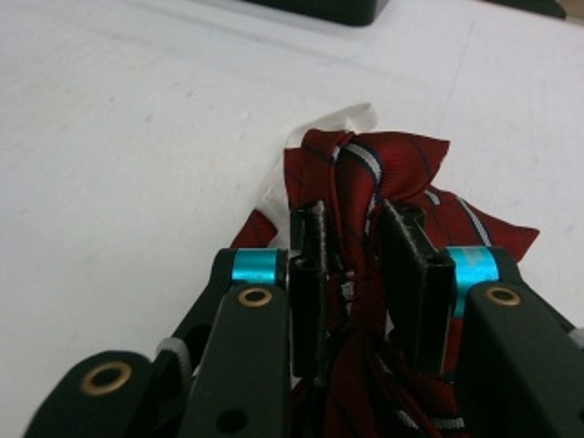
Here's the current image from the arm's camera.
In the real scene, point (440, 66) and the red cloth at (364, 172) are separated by 21.0 centimeters, point to point.
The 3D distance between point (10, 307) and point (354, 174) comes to 13.6 centimeters.
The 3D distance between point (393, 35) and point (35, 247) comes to 29.1 centimeters.
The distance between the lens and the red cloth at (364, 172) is 12.6 centimeters.
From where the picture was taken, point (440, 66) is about 28.9 centimeters away.
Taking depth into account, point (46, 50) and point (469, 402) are 32.3 centimeters apart.
